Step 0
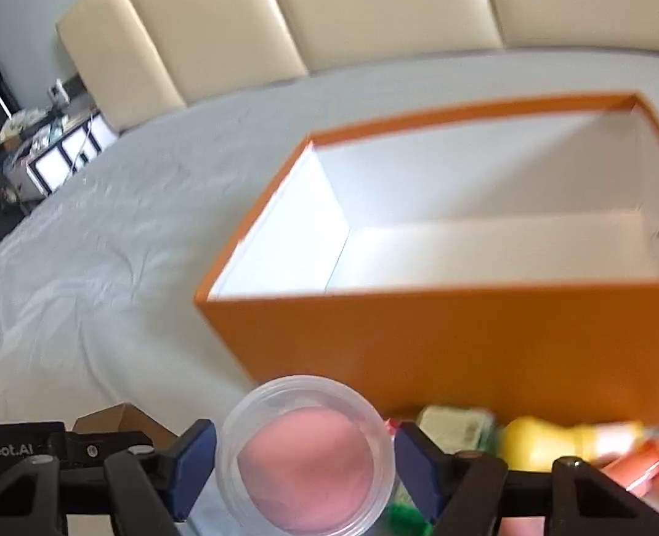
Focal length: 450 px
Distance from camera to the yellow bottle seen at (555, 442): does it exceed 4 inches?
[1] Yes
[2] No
1

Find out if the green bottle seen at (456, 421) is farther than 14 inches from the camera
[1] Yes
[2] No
2

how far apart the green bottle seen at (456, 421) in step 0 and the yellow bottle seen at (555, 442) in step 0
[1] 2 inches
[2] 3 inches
1

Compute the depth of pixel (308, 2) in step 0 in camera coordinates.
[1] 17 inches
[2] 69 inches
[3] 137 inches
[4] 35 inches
4

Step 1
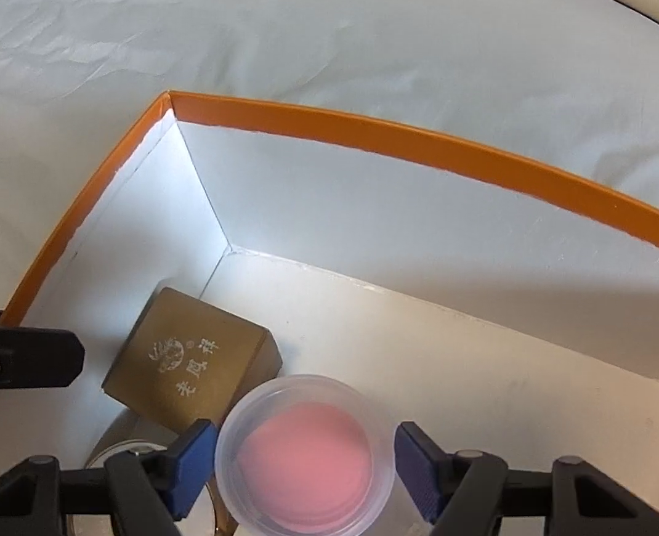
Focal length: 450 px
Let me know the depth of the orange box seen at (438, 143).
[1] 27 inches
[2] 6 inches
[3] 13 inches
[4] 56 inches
2

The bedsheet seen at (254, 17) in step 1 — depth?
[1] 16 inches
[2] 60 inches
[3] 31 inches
1

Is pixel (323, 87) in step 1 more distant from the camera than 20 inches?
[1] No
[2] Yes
1

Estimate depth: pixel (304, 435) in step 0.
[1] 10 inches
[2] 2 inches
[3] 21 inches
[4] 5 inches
4

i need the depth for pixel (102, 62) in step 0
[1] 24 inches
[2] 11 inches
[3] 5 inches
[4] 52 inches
4

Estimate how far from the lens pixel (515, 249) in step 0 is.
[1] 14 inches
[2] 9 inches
1

